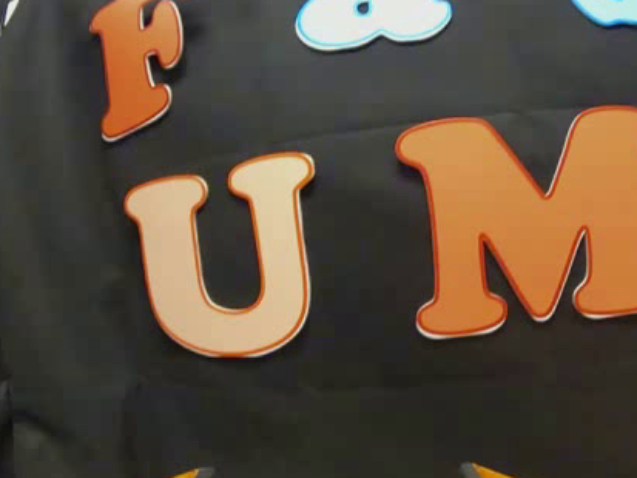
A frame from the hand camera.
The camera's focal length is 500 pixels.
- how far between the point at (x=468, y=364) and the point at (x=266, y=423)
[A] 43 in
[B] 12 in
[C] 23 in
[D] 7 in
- B
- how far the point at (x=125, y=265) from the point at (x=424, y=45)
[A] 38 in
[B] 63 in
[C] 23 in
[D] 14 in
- C
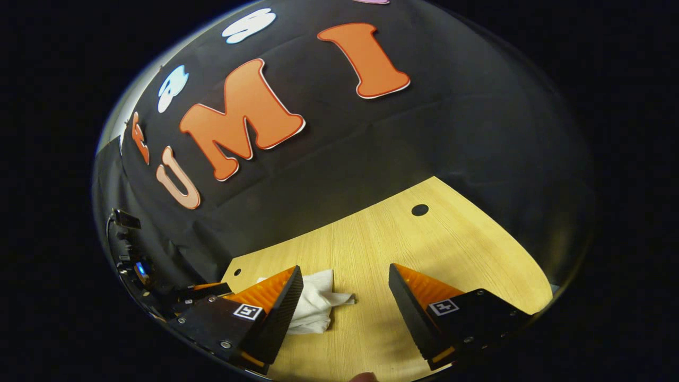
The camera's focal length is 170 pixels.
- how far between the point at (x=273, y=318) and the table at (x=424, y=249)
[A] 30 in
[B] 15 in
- B
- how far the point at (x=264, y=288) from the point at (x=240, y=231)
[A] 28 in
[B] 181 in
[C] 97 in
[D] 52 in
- A
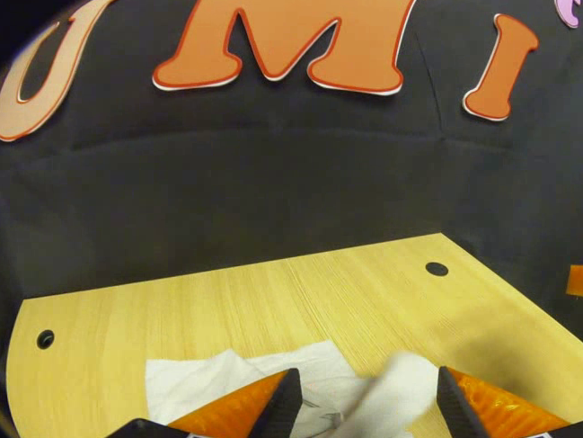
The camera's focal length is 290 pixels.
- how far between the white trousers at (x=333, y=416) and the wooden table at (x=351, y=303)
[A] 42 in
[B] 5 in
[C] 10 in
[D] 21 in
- C
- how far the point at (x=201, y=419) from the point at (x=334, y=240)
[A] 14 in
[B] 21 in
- B
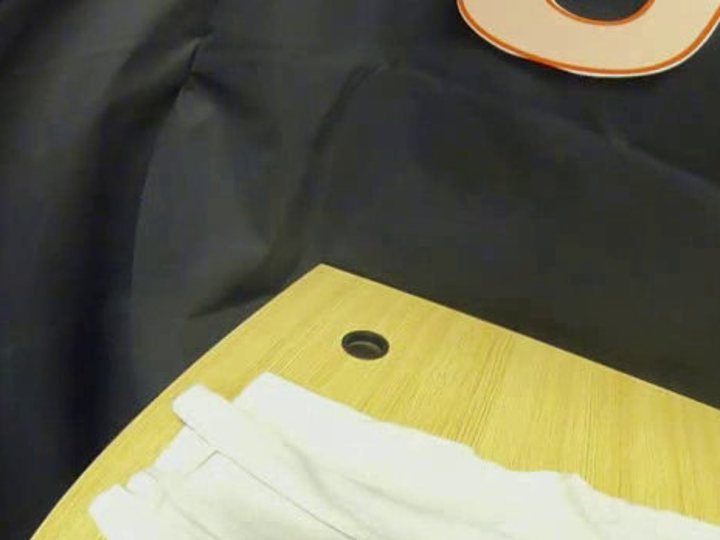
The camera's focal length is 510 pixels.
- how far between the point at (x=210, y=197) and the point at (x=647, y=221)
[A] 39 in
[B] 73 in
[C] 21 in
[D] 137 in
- C
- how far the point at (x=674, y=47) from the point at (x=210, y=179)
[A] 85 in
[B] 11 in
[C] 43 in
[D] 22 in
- D
